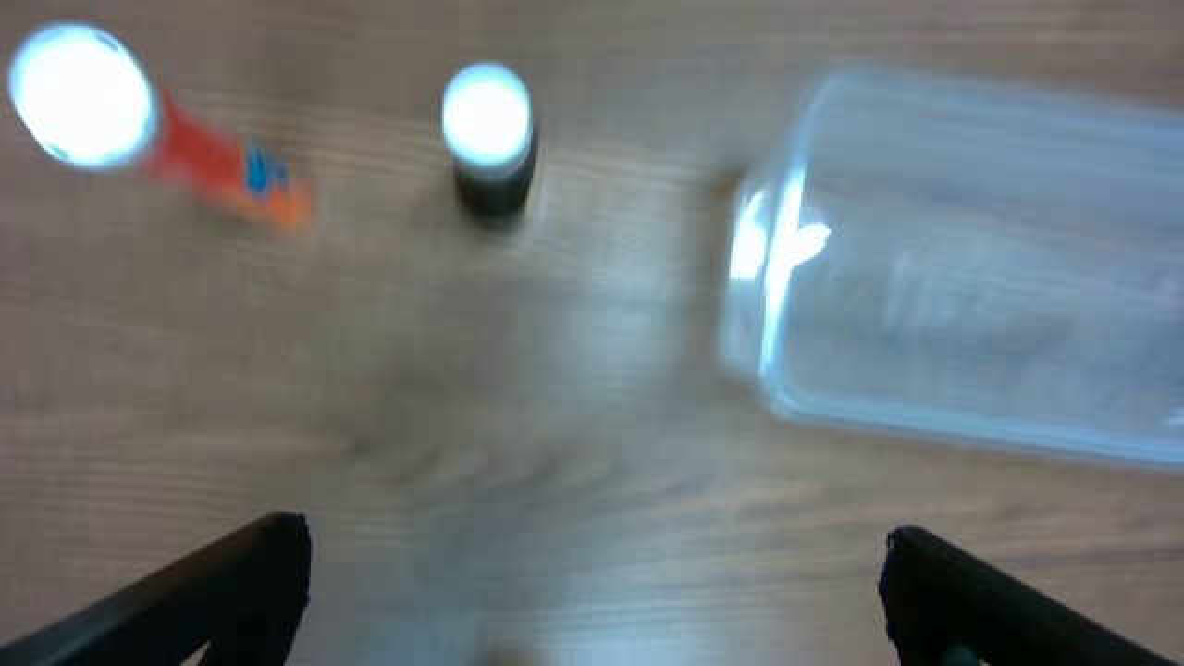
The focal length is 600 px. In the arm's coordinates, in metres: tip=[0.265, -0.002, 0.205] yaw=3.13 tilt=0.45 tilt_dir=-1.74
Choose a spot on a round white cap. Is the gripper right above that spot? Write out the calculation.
Round white cap: pixel (80, 89)
Spot straight below the gripper: (560, 394)
Gap right in the image ≈ -0.135 m
Gap up in the image ≈ 0.097 m
Image right, in the arm's axes = (cos(yaw), sin(yaw)) = (cos(3.13), sin(3.13)) = (-1.000, 0.012)
Image up, in the arm's axes = (-sin(yaw), cos(yaw)) = (-0.012, -1.000)
Move = gap right * image right + gap up * image up = -0.135 * (-1.000, 0.012) + 0.097 * (-0.012, -1.000) = (0.134, -0.099) m
New position = tip + move = (0.265, -0.002) + (0.134, -0.099) = (0.399, -0.101) m
Length of the move = sqrt(0.134^2 + (-0.099)^2) = 0.167 m
Lined up (within 0.02 m)? 0.167 >= 0.02, so no
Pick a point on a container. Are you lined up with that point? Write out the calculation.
Container: pixel (955, 295)
Spot straight below the gripper: (560, 394)
Gap right in the image ≈ 0.214 m
Gap up in the image ≈ 0.054 m
Image right, in the arm's axes = (cos(yaw), sin(yaw)) = (cos(3.13), sin(3.13)) = (-1.000, 0.012)
Image up, in the arm's axes = (-sin(yaw), cos(yaw)) = (-0.012, -1.000)
Move = gap right * image right + gap up * image up = 0.214 * (-1.000, 0.012) + 0.054 * (-0.012, -1.000) = (-0.215, -0.051) m
New position = tip + move = (0.265, -0.002) + (-0.215, -0.051) = (0.050, -0.053) m
Length of the move = sqrt((-0.215)^2 + (-0.051)^2) = 0.221 m
Lined up (within 0.02 m)? 0.221 >= 0.02, so no
